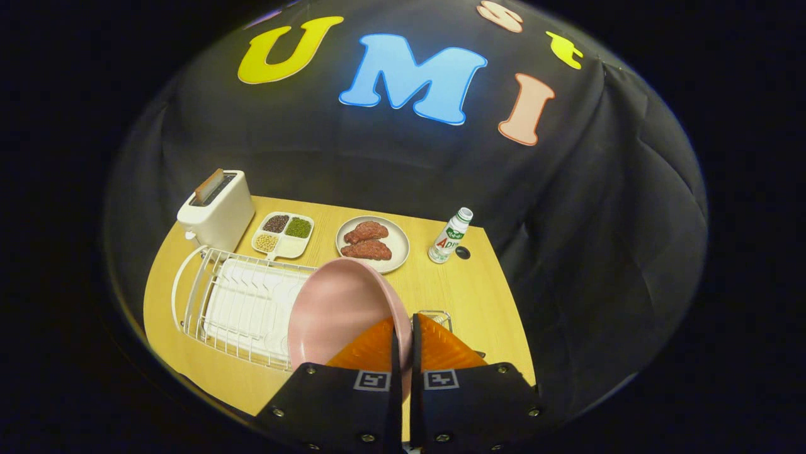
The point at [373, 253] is 19 millimetres above the work surface.
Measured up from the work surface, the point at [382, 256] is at 17 millimetres.
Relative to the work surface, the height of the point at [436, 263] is 0 millimetres.
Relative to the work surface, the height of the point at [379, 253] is 19 millimetres.
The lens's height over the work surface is 437 millimetres.
